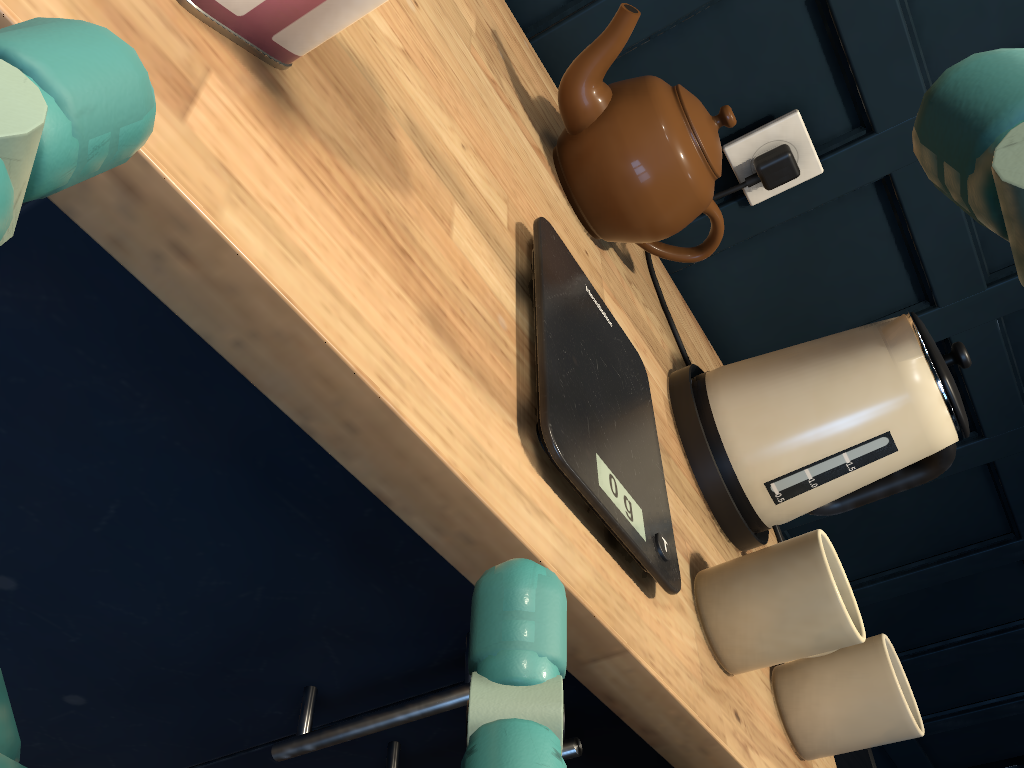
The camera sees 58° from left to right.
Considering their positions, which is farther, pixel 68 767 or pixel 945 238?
pixel 945 238

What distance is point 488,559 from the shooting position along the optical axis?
440 millimetres

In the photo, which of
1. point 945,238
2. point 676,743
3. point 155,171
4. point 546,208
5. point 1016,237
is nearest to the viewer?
point 1016,237

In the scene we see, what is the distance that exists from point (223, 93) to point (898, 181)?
857mm

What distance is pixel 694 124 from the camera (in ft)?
2.43

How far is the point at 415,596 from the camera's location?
1.745 ft

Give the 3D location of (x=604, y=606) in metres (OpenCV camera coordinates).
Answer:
(0.049, 0.119, 0.489)

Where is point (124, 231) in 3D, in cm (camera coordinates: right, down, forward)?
(-13.2, -5.2, 31.1)

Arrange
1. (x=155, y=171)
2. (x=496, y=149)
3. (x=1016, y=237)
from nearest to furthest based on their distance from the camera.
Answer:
(x=1016, y=237)
(x=155, y=171)
(x=496, y=149)

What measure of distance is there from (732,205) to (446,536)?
0.71 meters

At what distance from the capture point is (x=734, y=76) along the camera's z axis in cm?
94.1

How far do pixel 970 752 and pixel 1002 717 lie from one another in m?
0.19

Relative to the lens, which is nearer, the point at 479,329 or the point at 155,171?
the point at 155,171

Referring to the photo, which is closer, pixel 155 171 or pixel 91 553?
pixel 155 171

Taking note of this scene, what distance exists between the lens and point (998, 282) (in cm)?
110.7

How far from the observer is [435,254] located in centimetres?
47.2

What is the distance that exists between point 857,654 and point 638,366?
28.9cm

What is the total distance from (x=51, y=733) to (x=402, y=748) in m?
0.25

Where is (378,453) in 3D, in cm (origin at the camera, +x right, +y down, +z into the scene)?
(-5.7, 2.9, 38.8)

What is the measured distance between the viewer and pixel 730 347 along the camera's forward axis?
3.918 ft

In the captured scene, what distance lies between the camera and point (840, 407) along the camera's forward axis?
0.76 metres

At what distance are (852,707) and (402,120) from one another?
54.7 centimetres

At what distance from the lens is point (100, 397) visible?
0.42 metres
